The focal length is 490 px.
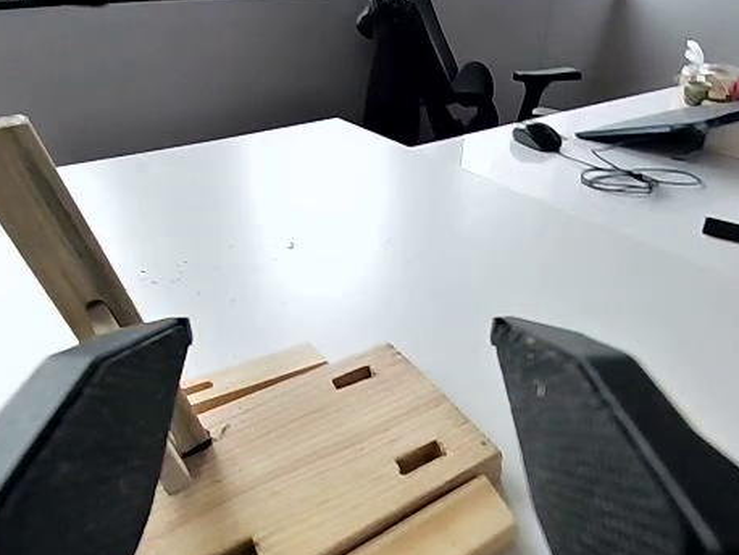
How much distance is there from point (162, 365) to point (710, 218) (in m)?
0.689

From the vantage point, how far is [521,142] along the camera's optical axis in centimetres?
90.2

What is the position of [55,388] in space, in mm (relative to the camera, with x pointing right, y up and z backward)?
(-43, -15, -65)

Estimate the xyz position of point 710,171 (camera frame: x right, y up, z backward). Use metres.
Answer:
(0.520, 0.160, -0.770)

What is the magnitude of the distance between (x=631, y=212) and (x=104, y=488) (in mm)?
710

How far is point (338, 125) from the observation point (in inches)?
40.47

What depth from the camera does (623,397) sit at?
0.064 m

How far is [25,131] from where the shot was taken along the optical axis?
0.564ft

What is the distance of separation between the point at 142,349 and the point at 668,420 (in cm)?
7.8

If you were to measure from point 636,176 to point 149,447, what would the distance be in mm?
821

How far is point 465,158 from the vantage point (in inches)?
33.39

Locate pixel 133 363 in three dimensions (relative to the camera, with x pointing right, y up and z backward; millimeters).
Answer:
(-38, -14, -77)

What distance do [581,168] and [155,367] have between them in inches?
32.63

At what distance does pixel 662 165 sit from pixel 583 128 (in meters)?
0.209

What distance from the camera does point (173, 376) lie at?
93mm

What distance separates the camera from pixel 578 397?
69 millimetres

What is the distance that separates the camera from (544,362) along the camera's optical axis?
8.0cm

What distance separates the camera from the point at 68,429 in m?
0.060
